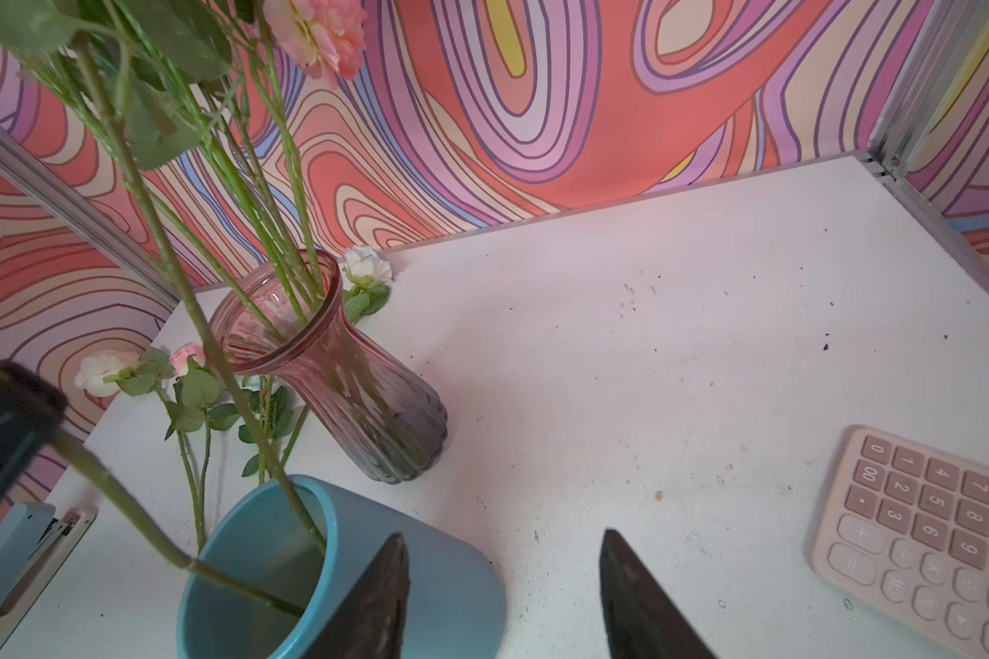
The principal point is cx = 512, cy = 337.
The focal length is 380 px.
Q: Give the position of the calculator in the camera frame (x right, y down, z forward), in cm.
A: (28.7, 12.4, 24.8)
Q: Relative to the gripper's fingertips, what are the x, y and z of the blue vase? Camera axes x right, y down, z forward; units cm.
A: (-11.5, 7.0, 6.8)
